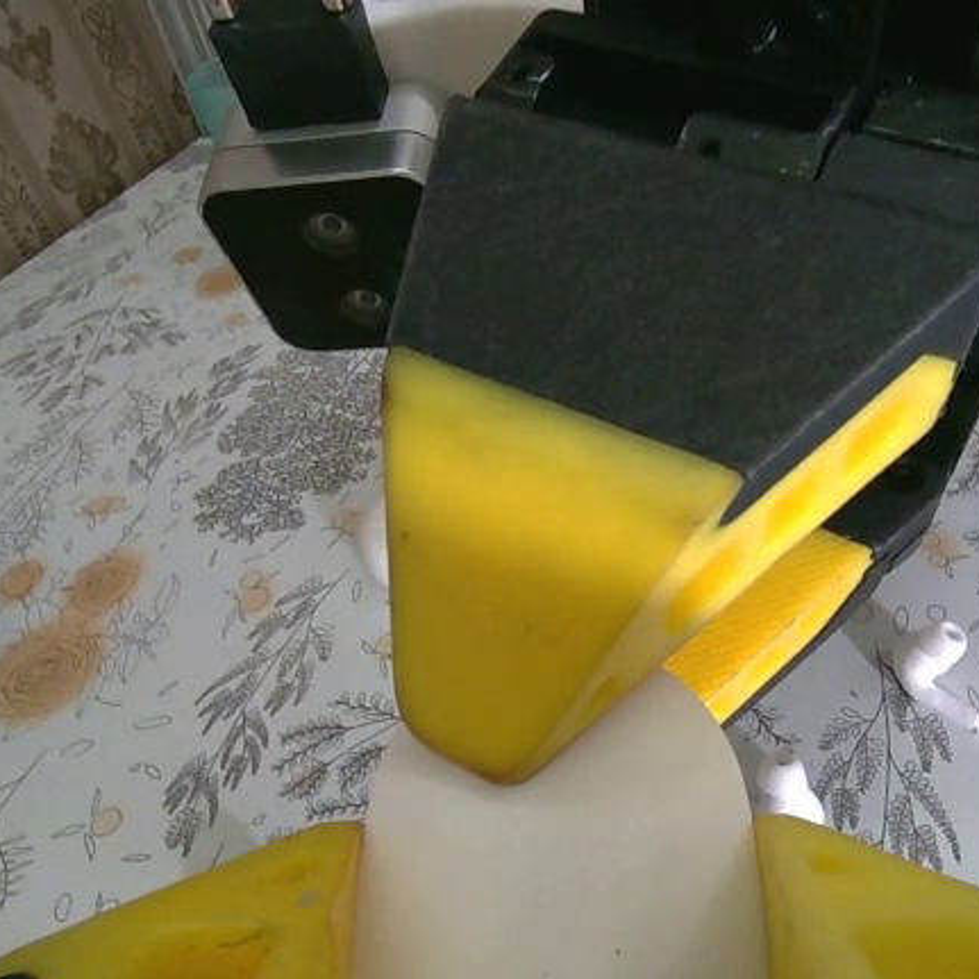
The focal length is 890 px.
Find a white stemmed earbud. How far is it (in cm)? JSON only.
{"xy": [934, 648], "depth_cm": 24.3}
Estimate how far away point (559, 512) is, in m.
0.077
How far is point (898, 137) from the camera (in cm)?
9.3
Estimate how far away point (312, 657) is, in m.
0.298
